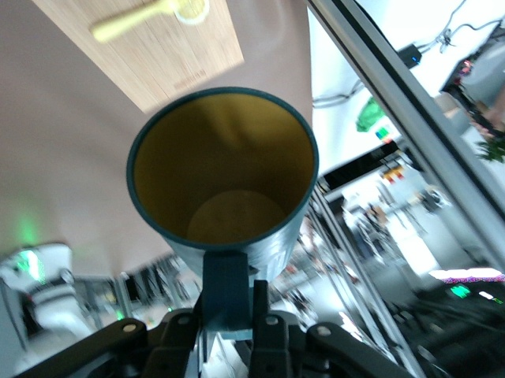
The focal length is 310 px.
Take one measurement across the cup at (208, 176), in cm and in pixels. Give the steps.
Physical size: about 8.1 cm
Edge pixels: (130, 150), (305, 210)
Size in pixels = sqrt((305 - 130)^2 + (210 - 150)^2) = 185 px
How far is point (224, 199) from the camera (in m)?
0.21
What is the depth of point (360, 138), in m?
1.40
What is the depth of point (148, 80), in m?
0.58
